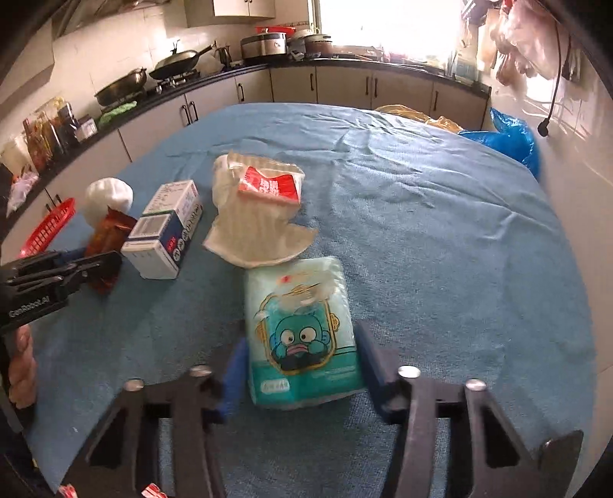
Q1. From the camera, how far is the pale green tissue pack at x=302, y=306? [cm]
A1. I'd estimate 10.5 centimetres.

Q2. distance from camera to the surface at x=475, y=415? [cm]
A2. Its depth is about 4.7 centimetres.

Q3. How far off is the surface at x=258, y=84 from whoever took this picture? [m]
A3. About 1.208 metres from the camera.

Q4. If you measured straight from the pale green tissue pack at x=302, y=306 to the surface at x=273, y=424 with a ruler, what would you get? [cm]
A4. Roughly 6.2 centimetres in a straight line.

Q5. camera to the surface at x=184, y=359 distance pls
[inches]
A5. Its depth is about 4.6 inches.

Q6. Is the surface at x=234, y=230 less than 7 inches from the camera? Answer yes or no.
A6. yes

